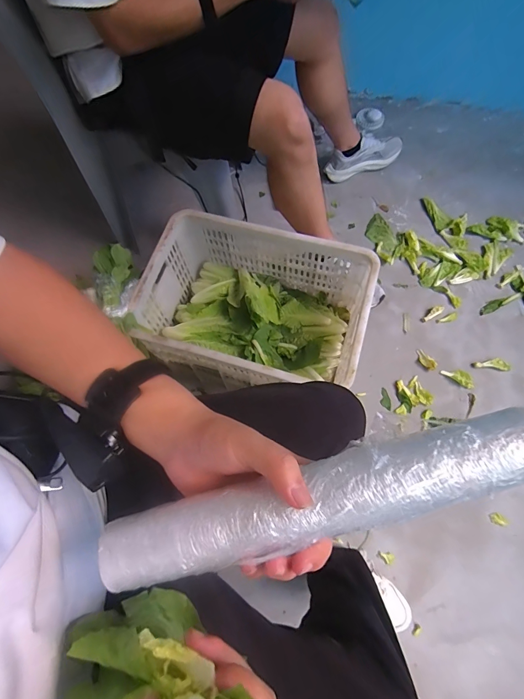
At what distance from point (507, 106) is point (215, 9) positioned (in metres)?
1.29

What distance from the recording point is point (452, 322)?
3.539ft

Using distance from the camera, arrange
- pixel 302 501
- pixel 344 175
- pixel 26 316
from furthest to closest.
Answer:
pixel 344 175 > pixel 26 316 > pixel 302 501

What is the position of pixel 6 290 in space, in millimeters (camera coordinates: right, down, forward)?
(-204, -47, 283)

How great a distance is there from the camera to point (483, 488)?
22.0 centimetres

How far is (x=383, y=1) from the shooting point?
1.15 metres

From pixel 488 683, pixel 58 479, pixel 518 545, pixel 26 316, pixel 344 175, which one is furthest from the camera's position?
pixel 344 175

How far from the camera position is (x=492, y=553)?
86.6 centimetres

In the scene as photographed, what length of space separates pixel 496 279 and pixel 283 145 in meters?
0.83

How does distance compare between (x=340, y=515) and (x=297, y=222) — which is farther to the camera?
(x=297, y=222)

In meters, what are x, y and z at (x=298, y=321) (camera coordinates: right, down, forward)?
(0.102, -0.078, 0.988)

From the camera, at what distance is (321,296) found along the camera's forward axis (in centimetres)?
106.1

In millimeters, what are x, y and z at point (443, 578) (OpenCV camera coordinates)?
(437, 552, 850)

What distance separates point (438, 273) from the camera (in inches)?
44.31

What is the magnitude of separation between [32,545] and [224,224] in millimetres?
777

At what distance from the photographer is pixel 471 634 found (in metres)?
0.80

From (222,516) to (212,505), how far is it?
1.1 centimetres

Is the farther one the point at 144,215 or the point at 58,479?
the point at 144,215

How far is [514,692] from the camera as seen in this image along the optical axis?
2.485 feet

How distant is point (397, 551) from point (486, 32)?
169.7 cm

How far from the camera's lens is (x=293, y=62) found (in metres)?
0.90

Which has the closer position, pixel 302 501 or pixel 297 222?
pixel 302 501

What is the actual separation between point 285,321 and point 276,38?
0.63 metres
